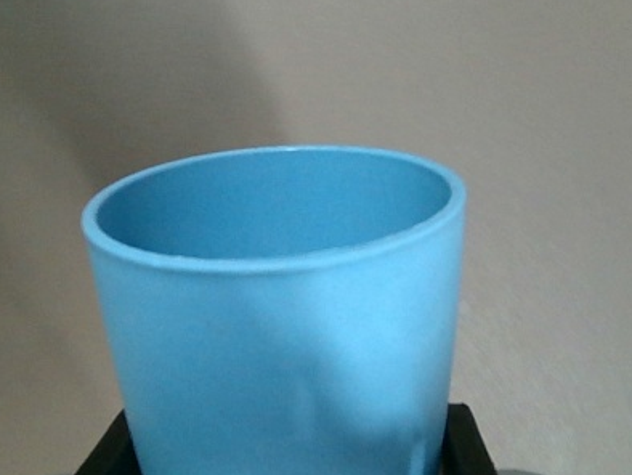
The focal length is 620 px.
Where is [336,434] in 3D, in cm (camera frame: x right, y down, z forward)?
(0.4, 3.5, 11.2)

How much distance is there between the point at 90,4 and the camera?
0.29m

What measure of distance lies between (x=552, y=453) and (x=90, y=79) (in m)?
0.29

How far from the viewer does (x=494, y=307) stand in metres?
0.30

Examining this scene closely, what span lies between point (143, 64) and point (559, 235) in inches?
8.48

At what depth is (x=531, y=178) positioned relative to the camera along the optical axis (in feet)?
0.96

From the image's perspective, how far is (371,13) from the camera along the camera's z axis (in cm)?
28.8

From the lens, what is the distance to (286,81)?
29.4cm

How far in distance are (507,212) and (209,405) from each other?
0.722ft

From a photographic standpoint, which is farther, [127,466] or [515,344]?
[515,344]

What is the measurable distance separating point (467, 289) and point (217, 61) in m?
0.16

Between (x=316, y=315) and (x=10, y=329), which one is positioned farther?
(x=10, y=329)

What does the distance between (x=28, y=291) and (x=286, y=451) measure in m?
0.23

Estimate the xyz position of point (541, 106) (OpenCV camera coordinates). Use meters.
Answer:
(0.107, -0.062, 0.288)

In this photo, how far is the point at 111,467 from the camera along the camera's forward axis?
0.13 m

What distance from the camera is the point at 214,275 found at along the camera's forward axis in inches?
3.79

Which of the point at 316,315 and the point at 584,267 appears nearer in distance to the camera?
the point at 316,315

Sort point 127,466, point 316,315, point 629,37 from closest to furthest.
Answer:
1. point 316,315
2. point 127,466
3. point 629,37

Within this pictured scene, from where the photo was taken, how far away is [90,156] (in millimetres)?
299

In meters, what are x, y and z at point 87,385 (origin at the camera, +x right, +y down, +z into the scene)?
(-0.110, 0.071, 0.307)

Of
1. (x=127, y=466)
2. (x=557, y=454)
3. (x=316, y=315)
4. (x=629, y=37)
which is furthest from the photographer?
(x=557, y=454)

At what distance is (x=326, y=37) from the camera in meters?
0.29

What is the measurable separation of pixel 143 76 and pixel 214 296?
0.23 meters
